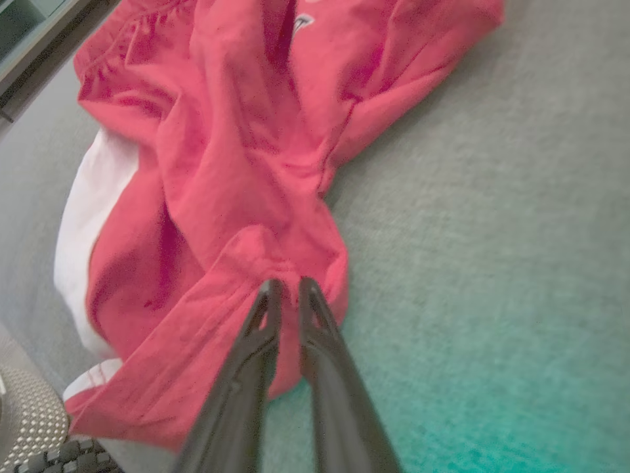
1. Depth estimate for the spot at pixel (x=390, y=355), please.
Around 0.102 metres
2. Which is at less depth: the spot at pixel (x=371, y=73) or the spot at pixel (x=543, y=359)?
The spot at pixel (x=543, y=359)
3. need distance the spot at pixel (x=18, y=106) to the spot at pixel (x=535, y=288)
Around 2.284 metres
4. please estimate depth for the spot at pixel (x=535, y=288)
Around 0.096 metres
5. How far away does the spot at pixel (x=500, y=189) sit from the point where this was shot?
Around 0.111 metres
